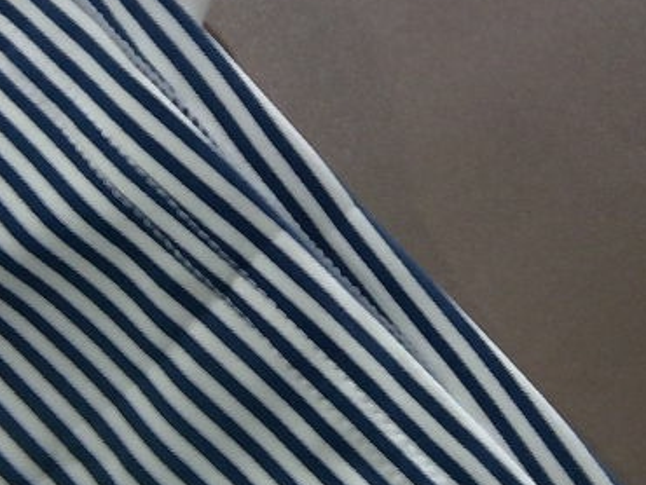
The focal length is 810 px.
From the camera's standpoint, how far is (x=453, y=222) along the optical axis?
177mm

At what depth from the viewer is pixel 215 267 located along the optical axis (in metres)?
0.162

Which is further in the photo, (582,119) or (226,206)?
(582,119)

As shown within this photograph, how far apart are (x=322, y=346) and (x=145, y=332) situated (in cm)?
3.6

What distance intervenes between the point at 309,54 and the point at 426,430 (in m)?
0.089

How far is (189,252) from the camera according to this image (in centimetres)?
16.3

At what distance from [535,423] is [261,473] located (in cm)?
5.5

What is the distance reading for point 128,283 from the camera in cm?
16.2

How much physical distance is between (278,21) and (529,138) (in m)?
0.064

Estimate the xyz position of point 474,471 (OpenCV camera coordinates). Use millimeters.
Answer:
(29, 44, 154)

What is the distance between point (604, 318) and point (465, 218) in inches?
1.41

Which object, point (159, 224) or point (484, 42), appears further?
point (484, 42)

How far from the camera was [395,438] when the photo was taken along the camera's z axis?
0.157 m

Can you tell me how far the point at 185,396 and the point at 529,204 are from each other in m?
0.084

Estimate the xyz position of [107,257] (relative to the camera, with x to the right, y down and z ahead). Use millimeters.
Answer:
(-44, 3, 162)

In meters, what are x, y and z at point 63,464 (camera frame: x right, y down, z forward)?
(-0.051, 0.044, 0.156)

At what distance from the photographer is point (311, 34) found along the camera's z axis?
18.9 cm

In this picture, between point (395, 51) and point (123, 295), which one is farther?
point (395, 51)

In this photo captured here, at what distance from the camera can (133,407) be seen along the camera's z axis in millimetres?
159

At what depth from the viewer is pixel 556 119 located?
183mm

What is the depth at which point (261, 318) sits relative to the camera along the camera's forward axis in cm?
16.0
